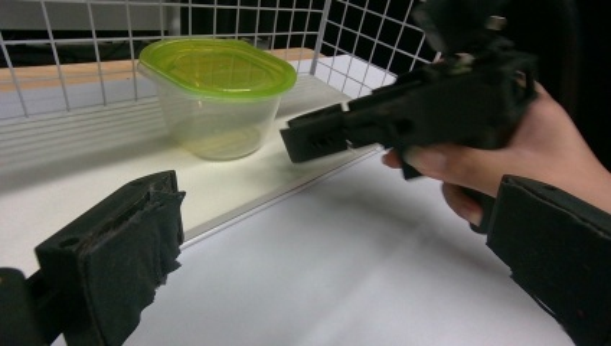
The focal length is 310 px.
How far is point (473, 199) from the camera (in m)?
0.196
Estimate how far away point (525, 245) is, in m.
0.079
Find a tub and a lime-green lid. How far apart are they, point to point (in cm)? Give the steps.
Tub: at (219, 120), depth ≈ 20.9 cm
Lime-green lid: at (216, 67), depth ≈ 25.3 cm
Offset across the image ≈ 5.3 cm
Depth offset = 25.3 − 20.9 = 4.4 cm
Straight-line distance = √(offset across the image² + depth offset²) = √(5.3² + 4.4²) = 6.9 cm
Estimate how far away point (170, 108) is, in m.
0.214
